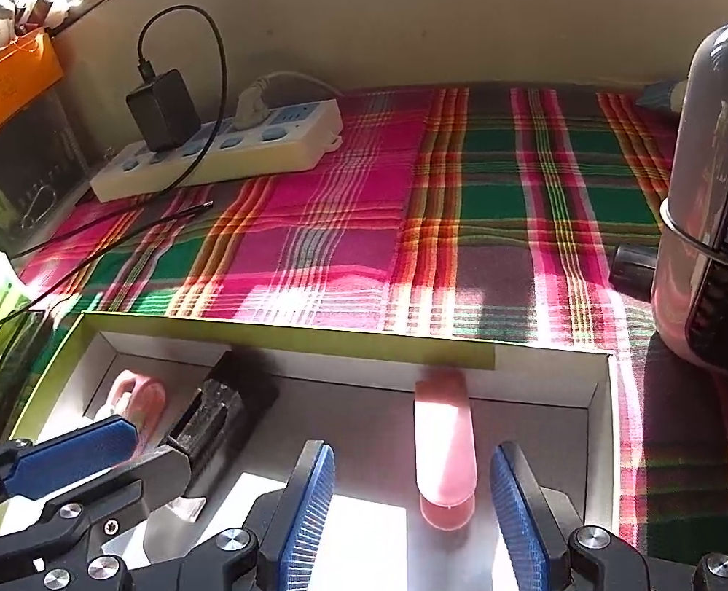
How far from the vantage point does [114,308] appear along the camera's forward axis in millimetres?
261

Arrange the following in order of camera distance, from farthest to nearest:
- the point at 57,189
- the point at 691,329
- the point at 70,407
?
the point at 57,189 → the point at 70,407 → the point at 691,329

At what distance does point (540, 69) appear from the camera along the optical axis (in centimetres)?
34.6

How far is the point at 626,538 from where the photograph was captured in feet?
0.363

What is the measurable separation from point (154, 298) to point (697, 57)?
0.936ft

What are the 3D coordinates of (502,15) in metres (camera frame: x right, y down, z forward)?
(0.111, -0.246, 0.321)

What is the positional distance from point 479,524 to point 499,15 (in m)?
0.381

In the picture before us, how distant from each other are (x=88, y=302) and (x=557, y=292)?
29.6 cm

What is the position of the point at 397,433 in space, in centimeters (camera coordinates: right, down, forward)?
(1.2, 5.0, 15.6)

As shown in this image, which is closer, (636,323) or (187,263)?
(636,323)

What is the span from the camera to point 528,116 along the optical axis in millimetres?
313

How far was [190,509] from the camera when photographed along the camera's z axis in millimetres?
145

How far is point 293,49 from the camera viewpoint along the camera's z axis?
1.275 ft

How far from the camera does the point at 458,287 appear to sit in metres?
0.203

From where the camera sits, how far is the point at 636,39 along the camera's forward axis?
29.1 cm

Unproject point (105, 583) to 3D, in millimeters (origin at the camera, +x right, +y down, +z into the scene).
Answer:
(-49, 50, 59)

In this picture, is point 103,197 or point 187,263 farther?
point 103,197

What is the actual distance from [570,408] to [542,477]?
2.8 cm

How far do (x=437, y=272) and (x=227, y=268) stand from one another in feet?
0.400

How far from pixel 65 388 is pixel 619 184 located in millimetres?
330

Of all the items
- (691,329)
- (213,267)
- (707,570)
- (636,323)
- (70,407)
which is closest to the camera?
(707,570)

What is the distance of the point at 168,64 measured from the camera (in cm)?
41.5

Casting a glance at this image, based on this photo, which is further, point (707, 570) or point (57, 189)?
point (57, 189)
